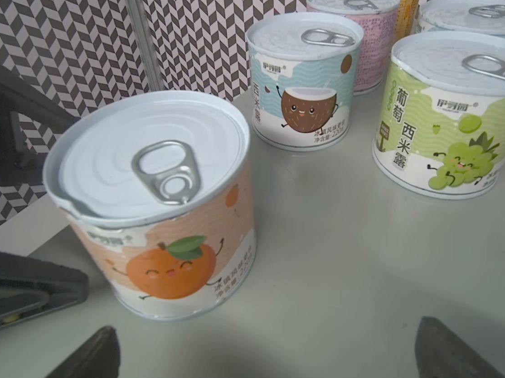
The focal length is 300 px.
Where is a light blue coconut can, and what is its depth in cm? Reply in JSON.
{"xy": [303, 47], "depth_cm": 18.6}
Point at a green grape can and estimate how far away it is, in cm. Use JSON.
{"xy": [466, 83], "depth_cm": 13.9}
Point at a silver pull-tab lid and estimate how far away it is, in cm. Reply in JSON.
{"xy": [182, 177], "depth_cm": 10.7}
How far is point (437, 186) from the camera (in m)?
0.170
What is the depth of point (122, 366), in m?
0.118
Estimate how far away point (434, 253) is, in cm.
14.8
